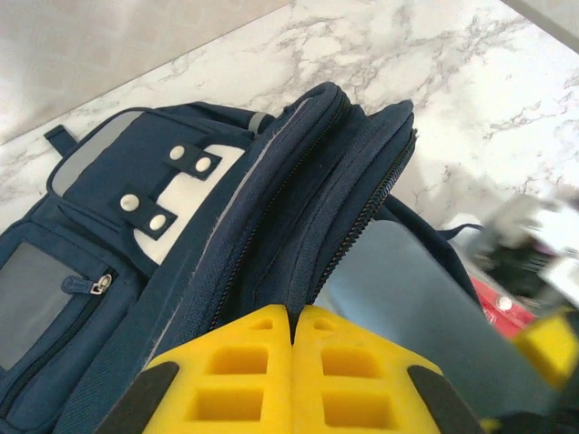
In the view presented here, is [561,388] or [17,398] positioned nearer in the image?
[561,388]

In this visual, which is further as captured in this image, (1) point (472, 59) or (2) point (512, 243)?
(1) point (472, 59)

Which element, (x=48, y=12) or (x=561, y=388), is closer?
(x=561, y=388)

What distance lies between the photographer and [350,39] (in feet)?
1.631

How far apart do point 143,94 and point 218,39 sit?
0.134m

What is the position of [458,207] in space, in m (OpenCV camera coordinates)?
(0.185, -0.010, 0.389)

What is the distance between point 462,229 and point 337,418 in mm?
362

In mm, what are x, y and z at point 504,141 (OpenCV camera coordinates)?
(257, -90, 421)

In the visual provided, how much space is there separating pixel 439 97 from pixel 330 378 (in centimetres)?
46.7

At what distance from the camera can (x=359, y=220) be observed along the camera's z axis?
0.349ft

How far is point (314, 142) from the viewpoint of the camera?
12.0 centimetres

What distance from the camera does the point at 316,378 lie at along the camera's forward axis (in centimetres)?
6.0

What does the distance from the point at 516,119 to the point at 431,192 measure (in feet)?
0.512

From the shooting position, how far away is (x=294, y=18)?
1.698 feet

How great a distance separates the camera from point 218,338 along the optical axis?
0.073 metres

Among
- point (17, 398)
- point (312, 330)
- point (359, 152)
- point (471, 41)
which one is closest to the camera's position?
point (312, 330)

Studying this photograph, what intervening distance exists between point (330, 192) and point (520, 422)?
10.9 centimetres

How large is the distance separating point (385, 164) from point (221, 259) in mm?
59

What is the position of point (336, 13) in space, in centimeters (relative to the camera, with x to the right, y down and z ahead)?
(6.9, -30.0, 51.9)

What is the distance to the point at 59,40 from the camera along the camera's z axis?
0.391m

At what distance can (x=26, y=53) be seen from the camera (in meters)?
0.383

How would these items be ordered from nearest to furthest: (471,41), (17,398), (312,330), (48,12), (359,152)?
1. (312,330)
2. (359,152)
3. (17,398)
4. (48,12)
5. (471,41)

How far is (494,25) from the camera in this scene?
1.637 ft
